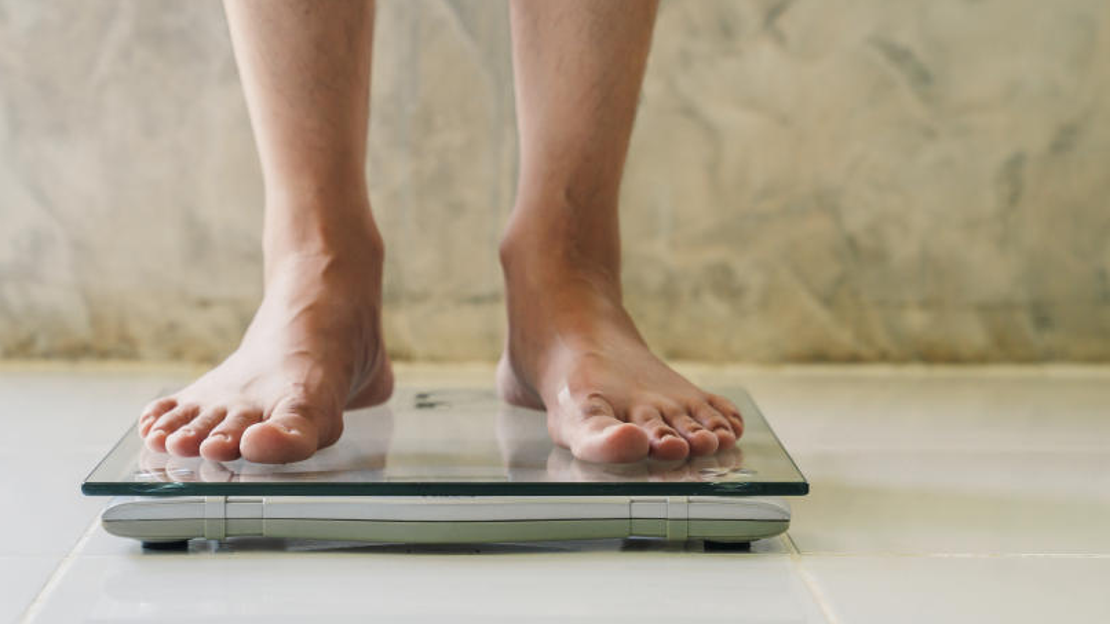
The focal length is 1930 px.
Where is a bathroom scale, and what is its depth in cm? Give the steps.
Pixel: (451, 486)
Opposite edges: (81, 486), (803, 481)
Span in pixels = sqrt((803 - 81)**2 + (486 - 481)**2) = 722 px
Actual span ~ 31.0 cm
Distance from the camera = focal length * actual span / span in pixels = 1930 * 31.0 / 722 = 82.9 cm
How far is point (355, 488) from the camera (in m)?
0.828
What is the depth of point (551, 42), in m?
1.019
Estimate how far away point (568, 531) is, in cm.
82.9
